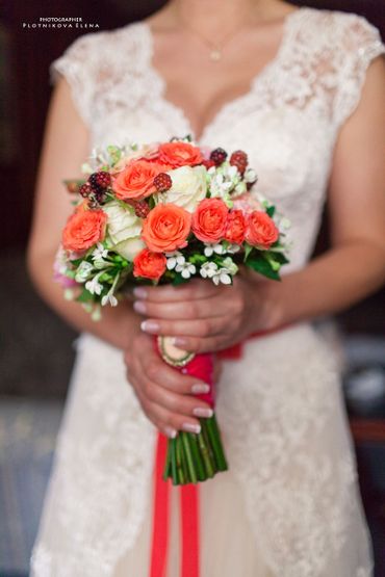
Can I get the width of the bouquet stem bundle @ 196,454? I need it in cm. 5.7 cm
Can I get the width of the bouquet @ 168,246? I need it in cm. 22.2 cm
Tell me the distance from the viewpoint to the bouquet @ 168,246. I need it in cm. 105.8 cm
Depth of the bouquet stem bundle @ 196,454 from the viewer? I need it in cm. 118.4 cm
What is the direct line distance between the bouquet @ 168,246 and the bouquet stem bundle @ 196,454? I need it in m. 0.250 m
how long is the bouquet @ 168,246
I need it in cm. 32.9 cm
